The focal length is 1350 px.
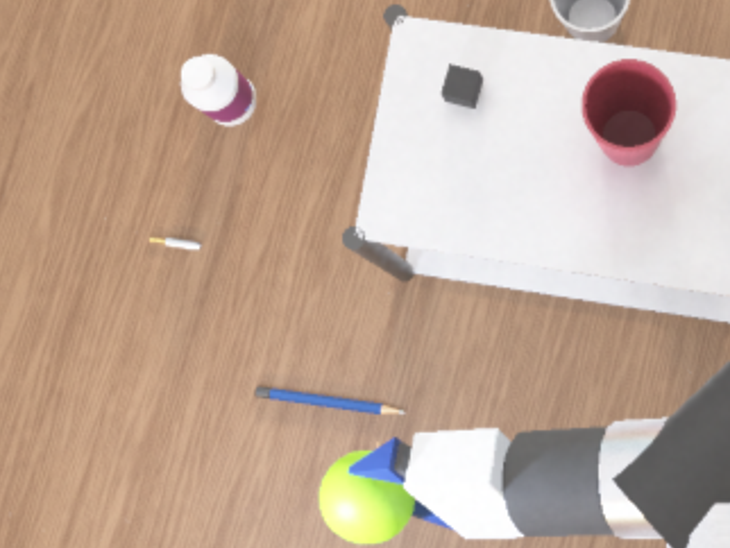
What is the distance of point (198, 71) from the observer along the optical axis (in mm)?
1286

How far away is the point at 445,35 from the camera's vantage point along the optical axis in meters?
1.10

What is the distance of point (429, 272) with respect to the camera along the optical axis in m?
1.33

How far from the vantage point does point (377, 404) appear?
1.32 meters

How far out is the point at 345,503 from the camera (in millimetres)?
956

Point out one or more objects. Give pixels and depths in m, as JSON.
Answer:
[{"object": "block", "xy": [461, 87], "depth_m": 1.065}, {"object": "bottle", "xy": [218, 89], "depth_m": 1.302}, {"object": "cup", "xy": [629, 109], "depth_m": 1.057}]

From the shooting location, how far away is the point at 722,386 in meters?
0.83

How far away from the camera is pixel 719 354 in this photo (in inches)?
49.97

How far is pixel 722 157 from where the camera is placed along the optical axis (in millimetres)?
1044
